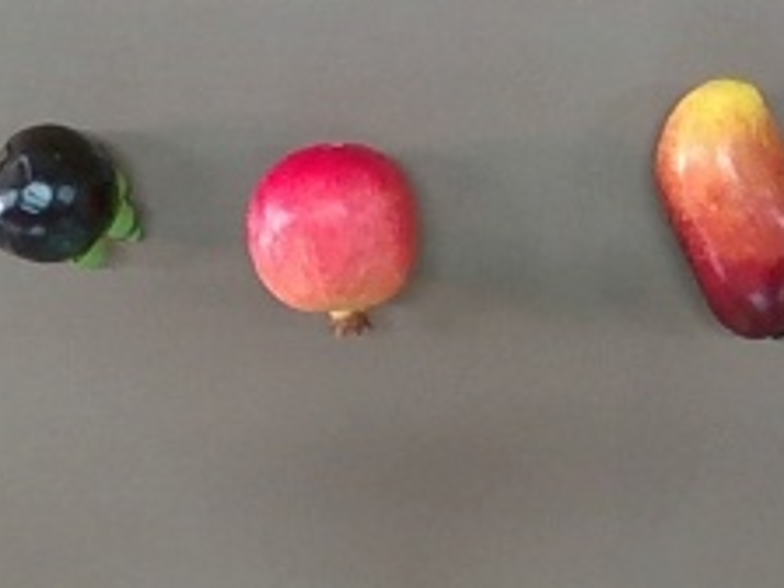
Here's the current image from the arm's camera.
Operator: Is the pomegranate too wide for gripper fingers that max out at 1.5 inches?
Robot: yes
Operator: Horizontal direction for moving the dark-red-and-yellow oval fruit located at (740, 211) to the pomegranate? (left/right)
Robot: left
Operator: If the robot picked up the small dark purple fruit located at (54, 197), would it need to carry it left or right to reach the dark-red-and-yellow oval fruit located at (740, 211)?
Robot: right
